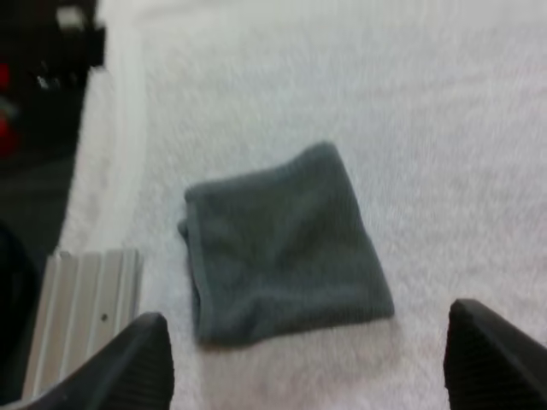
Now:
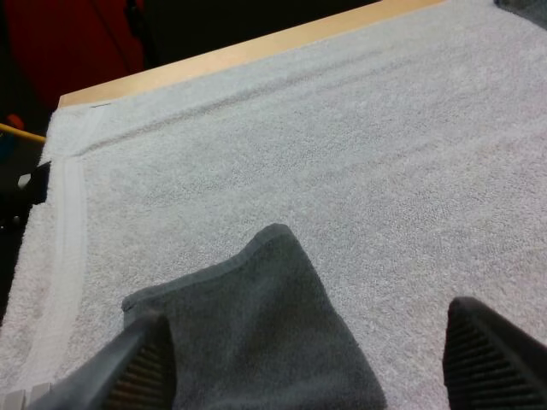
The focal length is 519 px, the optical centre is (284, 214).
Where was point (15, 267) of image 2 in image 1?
[79, 132]
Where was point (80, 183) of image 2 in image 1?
[137, 54]
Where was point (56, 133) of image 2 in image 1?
out of view
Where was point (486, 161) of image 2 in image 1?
[529, 104]
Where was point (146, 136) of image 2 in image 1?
[202, 11]
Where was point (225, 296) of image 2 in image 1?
[272, 201]
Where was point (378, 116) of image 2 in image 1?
[436, 33]
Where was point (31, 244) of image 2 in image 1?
[93, 112]
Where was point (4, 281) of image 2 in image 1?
[69, 144]
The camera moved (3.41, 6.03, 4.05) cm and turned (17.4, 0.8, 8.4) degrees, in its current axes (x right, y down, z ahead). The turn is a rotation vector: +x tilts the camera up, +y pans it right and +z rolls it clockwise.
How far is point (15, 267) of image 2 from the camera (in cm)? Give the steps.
Match in image 1: (79, 132)
Lens distortion: small
Corrected for the turn = (79, 132) rotated by (-17.4, -0.8, -8.4) degrees = (71, 322)
Parallax in x = 71 − 15 = 56 px
Pixels from centre = 71 − 284 = -213 px
Depth = (focal length × move right − pixels from centre × move ahead) ÷ parallax = (519 × 3.41 − (-213) × 4.05) ÷ 56 = (1769.79 − (-862.65)) ÷ 56 = 2632.44 ÷ 56 = 47.0 cm
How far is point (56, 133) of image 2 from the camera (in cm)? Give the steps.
Match in image 1: out of view, so can't triangulate
Depth ≈ 61.7 cm
